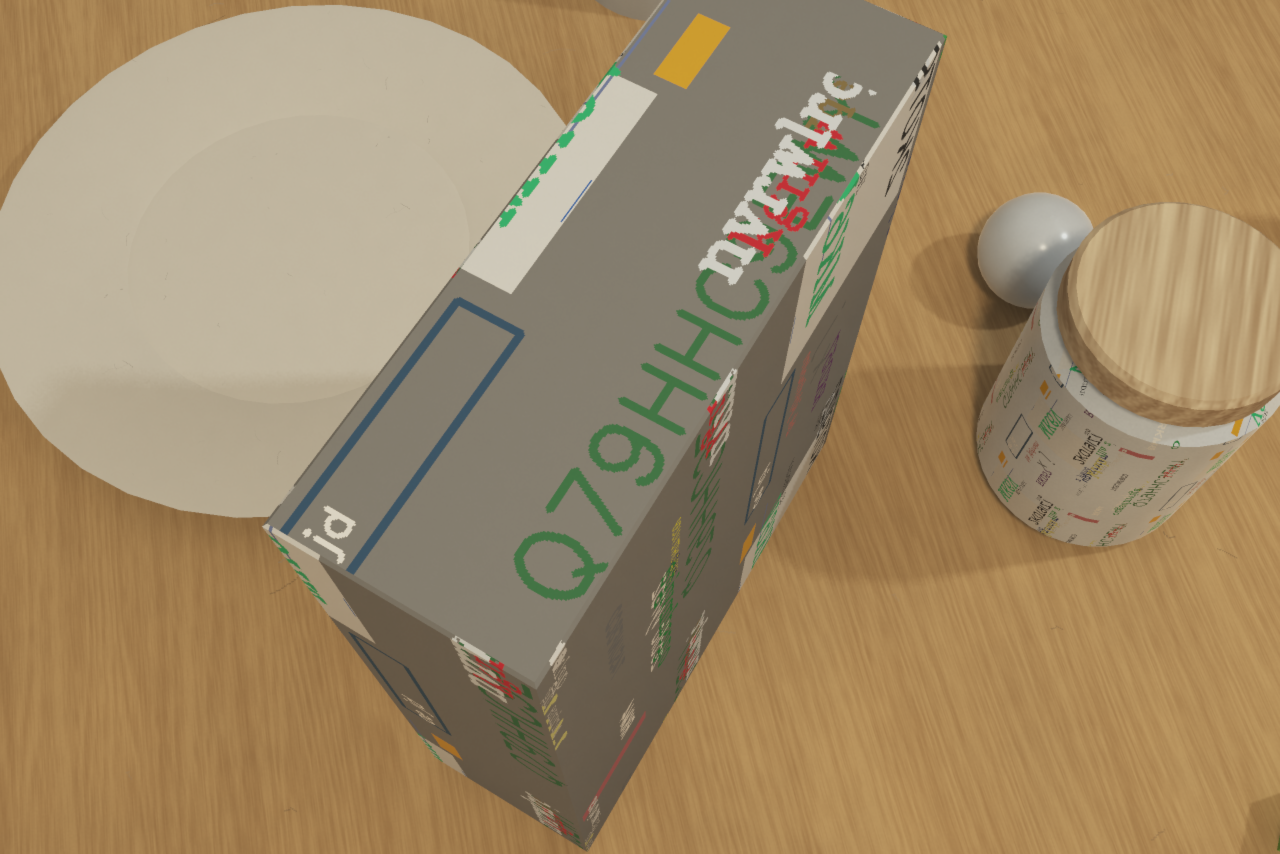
Where along the depth axis is the jar at (1135,374), counting from the camera?
a. 30.3 inches
b. 14.3 inches
b.

i need the depth for the plate at (249,240)
a. 20.0 inches
b. 6.0 inches
c. 11.0 inches
d. 3.3 inches
a.

I'd like the distance from the camera to the ball at (1029,244).
a. 28.4 inches
b. 18.3 inches
b.

Figure out whether the box at (617,396) or pixel (548,787) is nearer the camera.
a. pixel (548,787)
b. the box at (617,396)
b.

Is pixel (1089,465) nearer to the camera than pixel (818,90), or the other way round?
a. pixel (1089,465)
b. pixel (818,90)
b.

Which is closer to the camera if you compare pixel (297,459) and pixel (258,99)?
a. pixel (258,99)
b. pixel (297,459)
b.

